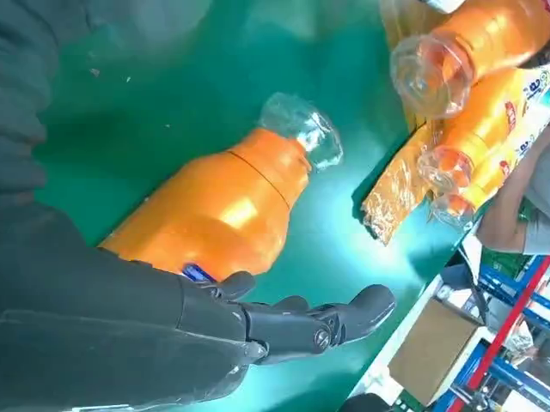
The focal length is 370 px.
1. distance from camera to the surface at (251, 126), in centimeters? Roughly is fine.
28 cm.
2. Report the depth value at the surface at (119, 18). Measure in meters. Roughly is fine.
0.19 m.
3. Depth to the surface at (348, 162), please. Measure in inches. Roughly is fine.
15 in.
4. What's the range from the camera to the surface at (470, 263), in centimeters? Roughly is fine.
87 cm.
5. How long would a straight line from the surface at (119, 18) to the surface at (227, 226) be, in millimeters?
116 mm.
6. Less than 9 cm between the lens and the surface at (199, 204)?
No.
